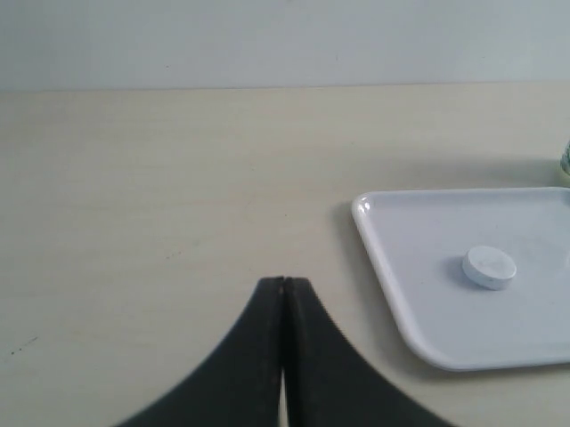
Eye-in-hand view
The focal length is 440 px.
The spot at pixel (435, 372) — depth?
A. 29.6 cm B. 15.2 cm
A
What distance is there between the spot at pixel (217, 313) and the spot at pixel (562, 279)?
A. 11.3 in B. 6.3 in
A
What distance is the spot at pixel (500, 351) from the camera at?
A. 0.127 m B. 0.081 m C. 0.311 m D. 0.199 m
C
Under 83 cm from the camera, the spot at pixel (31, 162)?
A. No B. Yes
B
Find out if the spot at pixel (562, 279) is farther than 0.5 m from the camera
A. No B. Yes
A
